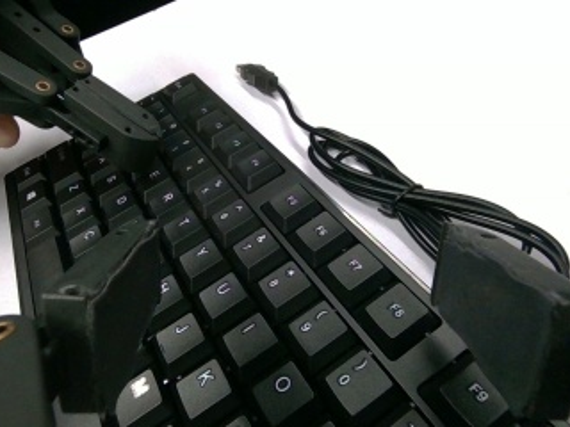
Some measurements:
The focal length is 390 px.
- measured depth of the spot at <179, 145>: 19.1 cm
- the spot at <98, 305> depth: 5.6 cm
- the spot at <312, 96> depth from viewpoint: 23.4 cm
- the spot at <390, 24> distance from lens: 27.2 cm
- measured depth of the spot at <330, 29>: 28.3 cm
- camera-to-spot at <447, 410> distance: 10.0 cm
